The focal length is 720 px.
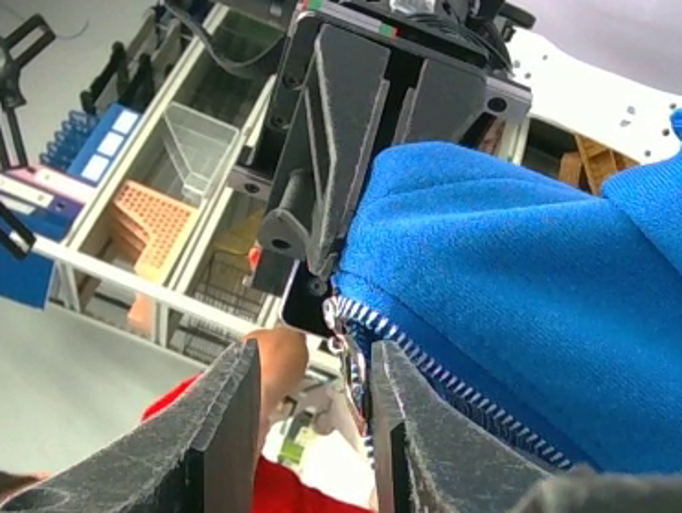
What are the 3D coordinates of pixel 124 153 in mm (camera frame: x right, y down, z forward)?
(-696, -330, 2311)

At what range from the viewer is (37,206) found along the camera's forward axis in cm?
224.2

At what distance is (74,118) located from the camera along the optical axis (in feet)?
8.326

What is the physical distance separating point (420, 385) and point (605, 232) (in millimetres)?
69

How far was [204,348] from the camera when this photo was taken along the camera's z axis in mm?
2463

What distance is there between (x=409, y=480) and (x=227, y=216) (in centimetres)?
233.6

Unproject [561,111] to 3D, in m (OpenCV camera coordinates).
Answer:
(0.159, -0.105, 0.520)

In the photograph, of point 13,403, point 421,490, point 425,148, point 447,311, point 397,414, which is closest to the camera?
point 421,490

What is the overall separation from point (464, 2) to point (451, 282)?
0.601 feet

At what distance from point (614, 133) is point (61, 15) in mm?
3159

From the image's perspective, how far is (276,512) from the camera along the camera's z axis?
3.268 feet

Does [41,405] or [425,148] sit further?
[41,405]

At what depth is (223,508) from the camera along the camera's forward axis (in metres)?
0.100

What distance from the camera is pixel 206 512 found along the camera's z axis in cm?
8.9

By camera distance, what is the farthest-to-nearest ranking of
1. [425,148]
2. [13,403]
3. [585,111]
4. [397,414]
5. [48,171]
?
[13,403] → [48,171] → [585,111] → [425,148] → [397,414]

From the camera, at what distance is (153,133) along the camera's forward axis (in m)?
2.409

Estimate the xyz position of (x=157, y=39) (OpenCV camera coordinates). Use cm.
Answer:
(-70.9, -83.6, 277.2)

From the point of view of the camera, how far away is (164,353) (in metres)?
2.645

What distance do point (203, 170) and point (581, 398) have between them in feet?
7.697

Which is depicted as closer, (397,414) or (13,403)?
(397,414)

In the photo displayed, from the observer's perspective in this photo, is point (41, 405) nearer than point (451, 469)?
No

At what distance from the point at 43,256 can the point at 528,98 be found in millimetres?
2077

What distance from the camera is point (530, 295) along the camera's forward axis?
0.154 meters
